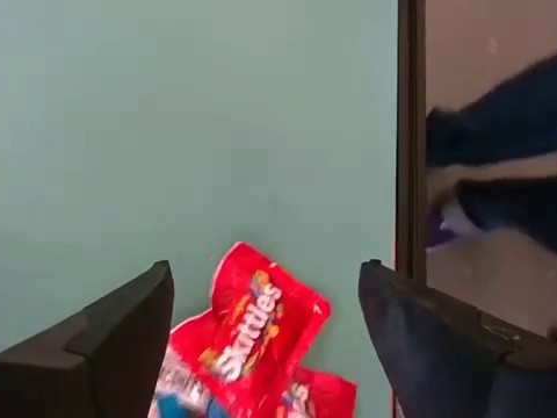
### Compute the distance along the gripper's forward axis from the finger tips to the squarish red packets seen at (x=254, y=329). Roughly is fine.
About 3 in along the axis.

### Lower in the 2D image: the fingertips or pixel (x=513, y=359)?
Pixel (x=513, y=359) is lower in the 2D image.

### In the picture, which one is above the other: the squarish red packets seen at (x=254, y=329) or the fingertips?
In the picture, the fingertips are above the squarish red packets seen at (x=254, y=329).

